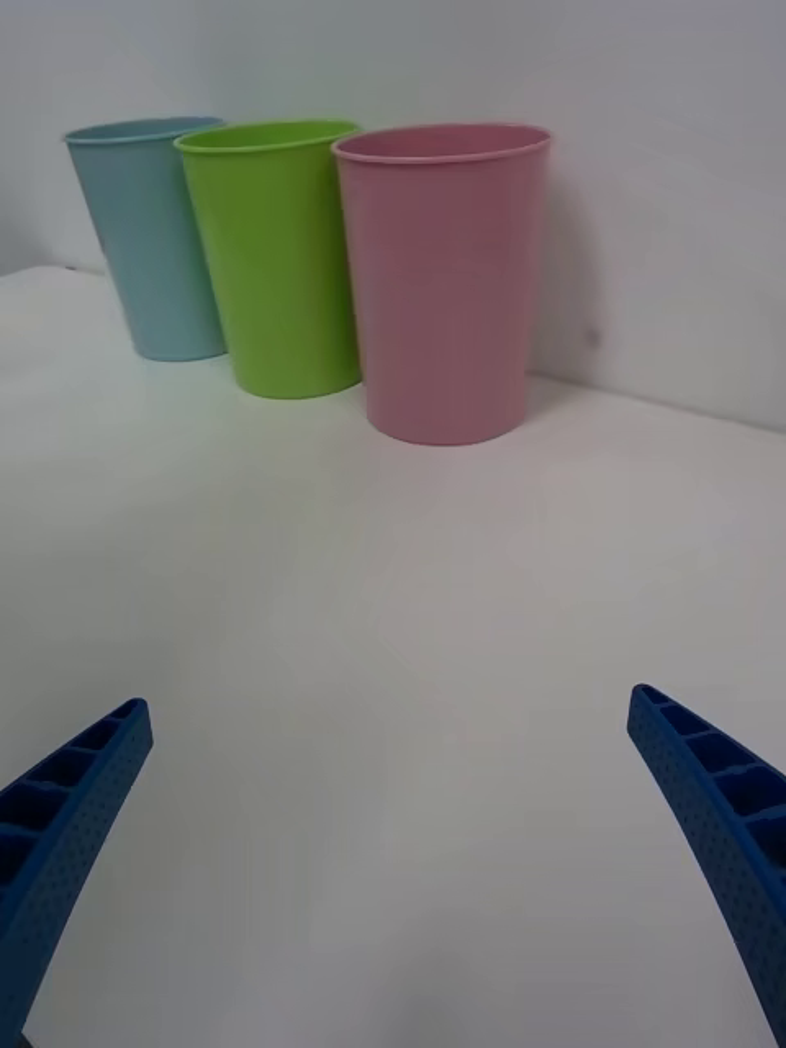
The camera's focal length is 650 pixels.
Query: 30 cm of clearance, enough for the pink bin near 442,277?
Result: yes
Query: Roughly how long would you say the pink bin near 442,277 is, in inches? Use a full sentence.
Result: The actual length of the pink bin near 442,277 is close to 10.3 in.
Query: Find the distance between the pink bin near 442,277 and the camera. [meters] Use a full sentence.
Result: The pink bin near 442,277 appears at a camera distance of 0.461 m.
